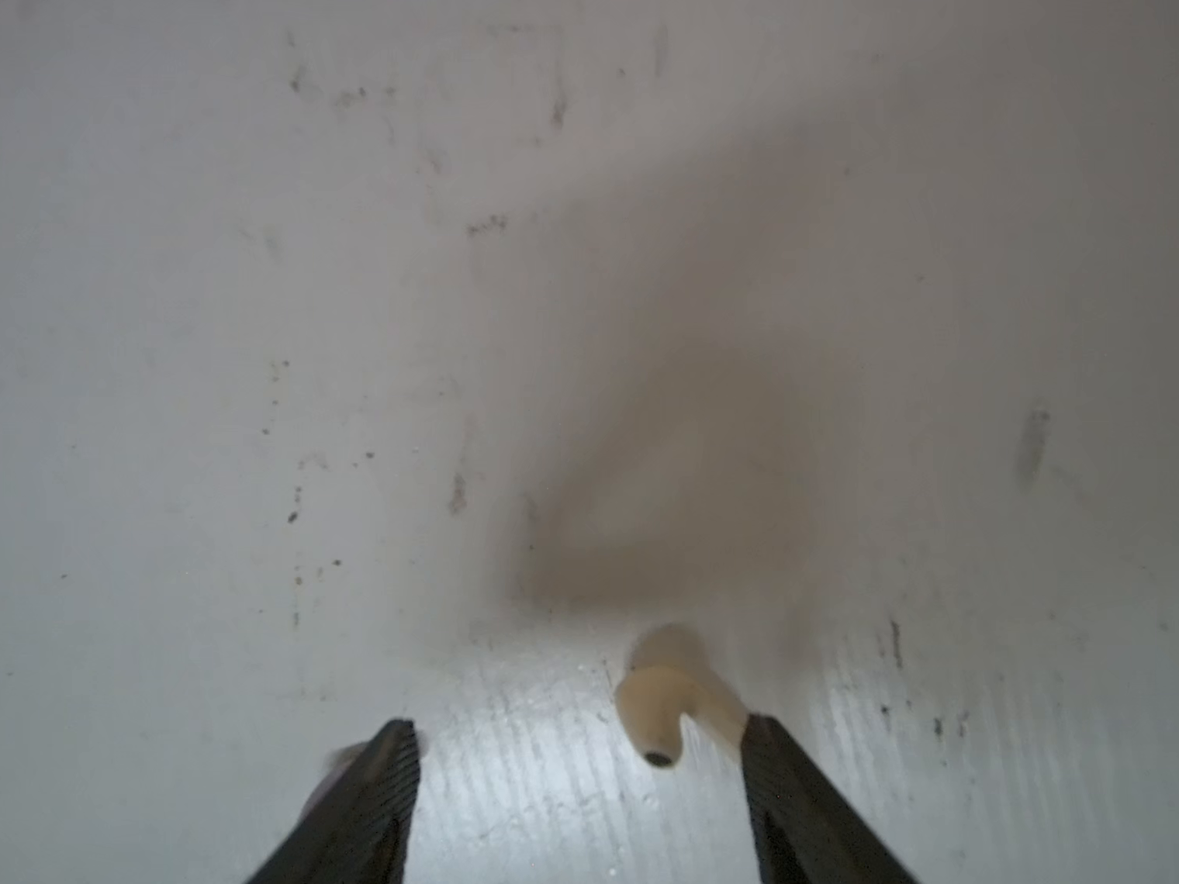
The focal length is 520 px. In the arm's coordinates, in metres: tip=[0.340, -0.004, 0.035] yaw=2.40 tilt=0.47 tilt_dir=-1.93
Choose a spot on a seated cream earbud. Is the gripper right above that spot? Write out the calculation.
Seated cream earbud: at (666, 689)
Where the gripper would land: (596, 679)
Offset right in the image ~ 0.016 m
Offset up in the image ~ 0.001 m
Image right, in the arm's axes = (cos(yaw), sin(yaw)) = (cos(2.40), sin(2.40)) = (-0.737, 0.675)
Image up, in the arm's axes = (-sin(yaw), cos(yaw)) = (-0.675, -0.737)
Move = offset right * image right + offset up * image up = 0.016 * (-0.737, 0.675) + 0.001 * (-0.675, -0.737) = (-0.012, 0.010) m
New position = tip + move = (0.340, -0.004) + (-0.012, 0.010) = (0.328, 0.006) m
Distance to move = sqrt((-0.012)**2 + 0.010**2) = 0.016 m
Lined up (within 0.02 m)? 0.016 < 0.02, so yes
